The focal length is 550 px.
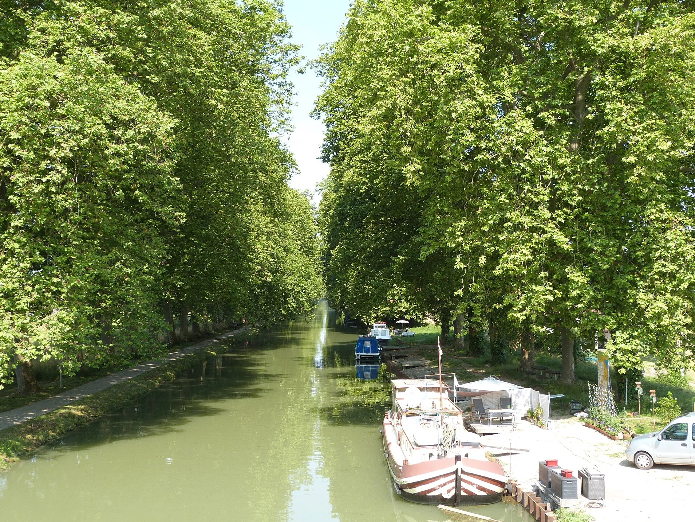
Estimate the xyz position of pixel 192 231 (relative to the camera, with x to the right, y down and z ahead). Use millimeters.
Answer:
(-8582, -1624, 30505)

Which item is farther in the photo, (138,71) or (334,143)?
(334,143)

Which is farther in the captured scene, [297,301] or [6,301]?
[297,301]

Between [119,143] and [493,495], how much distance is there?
1696cm

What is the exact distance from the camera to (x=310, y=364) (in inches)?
1743

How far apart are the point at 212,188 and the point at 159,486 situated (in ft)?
56.9

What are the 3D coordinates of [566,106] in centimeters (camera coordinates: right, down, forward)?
(857, -603, 2147)

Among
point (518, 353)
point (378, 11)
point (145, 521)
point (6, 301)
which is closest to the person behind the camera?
point (145, 521)

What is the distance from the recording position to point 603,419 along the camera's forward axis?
1842 cm

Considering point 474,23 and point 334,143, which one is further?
point 334,143

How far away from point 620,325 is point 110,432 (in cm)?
1954

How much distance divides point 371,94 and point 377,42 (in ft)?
6.68

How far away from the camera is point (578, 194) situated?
19.4 m

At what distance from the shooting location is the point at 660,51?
17256 millimetres

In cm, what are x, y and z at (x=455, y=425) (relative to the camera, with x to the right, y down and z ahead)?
(341, 519, 1747)

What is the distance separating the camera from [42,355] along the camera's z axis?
19.2 metres

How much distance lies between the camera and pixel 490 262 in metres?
21.6

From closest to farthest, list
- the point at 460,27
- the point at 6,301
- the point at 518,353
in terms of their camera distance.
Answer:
the point at 6,301 < the point at 460,27 < the point at 518,353

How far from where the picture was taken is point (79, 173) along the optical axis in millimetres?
19211

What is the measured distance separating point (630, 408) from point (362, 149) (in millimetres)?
19156

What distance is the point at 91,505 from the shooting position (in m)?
14.8

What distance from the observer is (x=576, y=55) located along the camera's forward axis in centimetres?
1991

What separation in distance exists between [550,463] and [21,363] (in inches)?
853
